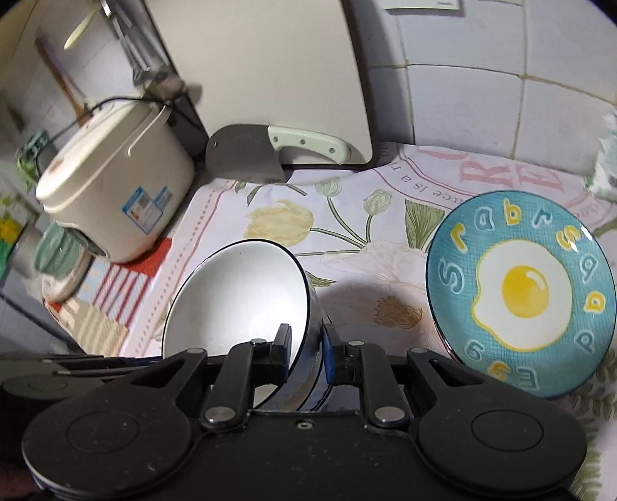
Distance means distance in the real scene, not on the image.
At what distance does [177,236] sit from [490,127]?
479mm

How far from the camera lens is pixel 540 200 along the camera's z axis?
21.1 centimetres

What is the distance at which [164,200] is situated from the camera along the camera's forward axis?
0.407 meters

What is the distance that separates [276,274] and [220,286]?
42 millimetres

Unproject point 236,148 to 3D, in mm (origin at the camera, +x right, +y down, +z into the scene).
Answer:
(-102, -177, 398)

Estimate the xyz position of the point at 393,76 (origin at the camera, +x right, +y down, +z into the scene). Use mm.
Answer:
(110, -236, 288)

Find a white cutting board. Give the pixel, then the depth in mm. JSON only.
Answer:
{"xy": [270, 77], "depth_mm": 300}

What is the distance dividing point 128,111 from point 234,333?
1.178 ft

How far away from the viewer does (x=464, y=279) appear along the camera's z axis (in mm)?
227

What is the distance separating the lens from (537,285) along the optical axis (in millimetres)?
198

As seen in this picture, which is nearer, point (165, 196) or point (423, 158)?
point (423, 158)

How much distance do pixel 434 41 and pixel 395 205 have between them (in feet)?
0.686

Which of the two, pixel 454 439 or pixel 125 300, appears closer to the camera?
pixel 454 439

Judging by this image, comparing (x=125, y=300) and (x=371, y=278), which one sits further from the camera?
(x=125, y=300)

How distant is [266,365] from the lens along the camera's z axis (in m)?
0.097

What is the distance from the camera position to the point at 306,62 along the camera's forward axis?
0.269 metres

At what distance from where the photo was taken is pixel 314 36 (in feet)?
0.781

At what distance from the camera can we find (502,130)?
0.280 m
